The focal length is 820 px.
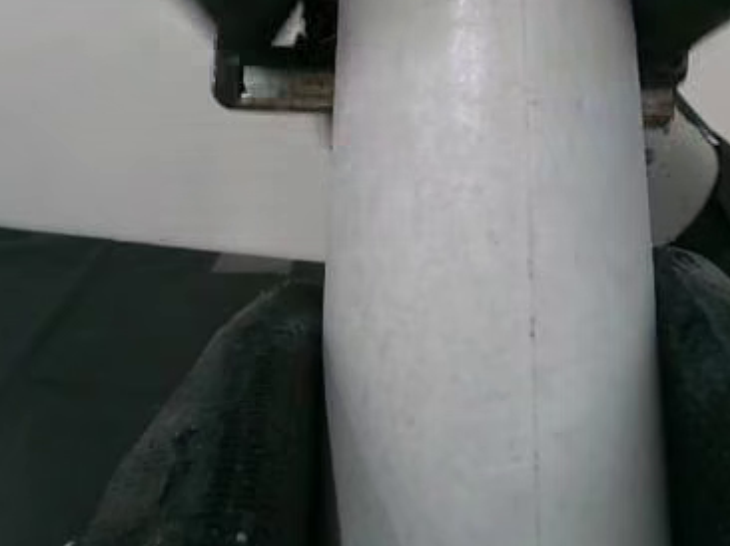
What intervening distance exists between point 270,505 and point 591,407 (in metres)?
0.03

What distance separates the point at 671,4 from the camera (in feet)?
0.27

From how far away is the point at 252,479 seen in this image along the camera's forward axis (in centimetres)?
6.7

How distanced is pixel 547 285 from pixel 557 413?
0.01m

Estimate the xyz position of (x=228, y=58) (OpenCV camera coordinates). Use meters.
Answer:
(-0.018, -0.028, 0.106)

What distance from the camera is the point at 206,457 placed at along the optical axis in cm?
6.7

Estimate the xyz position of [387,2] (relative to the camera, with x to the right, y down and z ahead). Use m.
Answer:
(0.003, -0.029, 0.084)

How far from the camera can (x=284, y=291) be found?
0.295ft

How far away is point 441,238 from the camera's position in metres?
0.08

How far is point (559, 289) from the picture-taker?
74mm

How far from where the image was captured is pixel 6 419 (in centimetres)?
48.7

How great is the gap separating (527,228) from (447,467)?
2.3 centimetres

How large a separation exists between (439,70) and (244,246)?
63.1 cm

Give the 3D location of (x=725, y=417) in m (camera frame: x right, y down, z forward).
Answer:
(0.030, 0.012, 0.067)

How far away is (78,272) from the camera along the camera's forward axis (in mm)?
655

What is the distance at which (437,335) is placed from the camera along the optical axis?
74mm
